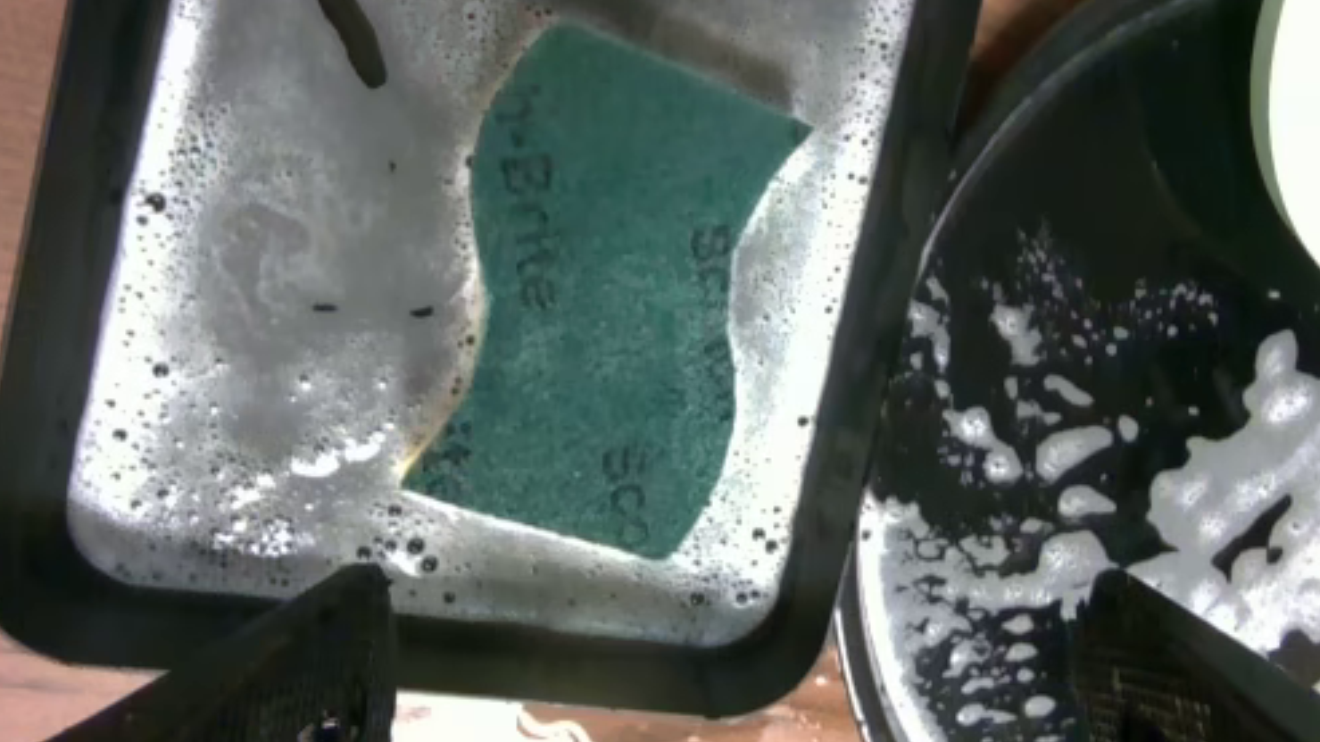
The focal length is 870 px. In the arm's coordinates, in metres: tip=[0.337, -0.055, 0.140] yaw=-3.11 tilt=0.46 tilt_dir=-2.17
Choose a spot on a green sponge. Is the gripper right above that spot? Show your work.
Green sponge: at (611, 309)
Where the gripper would land: (594, 411)
Error right in the picture ≈ 0.004 m
Error up in the picture ≈ 0.024 m
Picture right, in the arm's axes = (cos(yaw), sin(yaw)) = (cos(-3.11), sin(-3.11)) = (-1.000, -0.032)
Picture up, in the arm's axes = (-sin(yaw), cos(yaw)) = (0.032, -1.000)
Move = error right · picture right + error up · picture up = 0.004 · (-1.000, -0.032) + 0.024 · (0.032, -1.000) = (-0.003, -0.024) m
New position = tip + move = (0.337, -0.055) + (-0.003, -0.024) = (0.334, -0.079) m
Distance to move = √((-0.003)² + (-0.024)²) = 0.024 m
Lined up (within 0.02 m)? 0.024 ≥ 0.02, so no
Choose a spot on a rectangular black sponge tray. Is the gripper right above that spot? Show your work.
Rectangular black sponge tray: at (62, 336)
Where the gripper would land: (594, 411)
Error right in the picture ≈ -0.115 m
Error up in the picture ≈ 0.019 m
Picture right, in the arm's axes = (cos(yaw), sin(yaw)) = (cos(-3.11), sin(-3.11)) = (-1.000, -0.032)
Picture up, in the arm's axes = (-sin(yaw), cos(yaw)) = (0.032, -1.000)
Move = error right · picture right + error up · picture up = -0.115 · (-1.000, -0.032) + 0.019 · (0.032, -1.000) = (0.116, -0.015) m
New position = tip + move = (0.337, -0.055) + (0.116, -0.015) = (0.453, -0.070) m
Distance to move = √(0.116² + (-0.015)²) = 0.117 m
Lined up (within 0.02 m)? 0.117 ≥ 0.02, so no
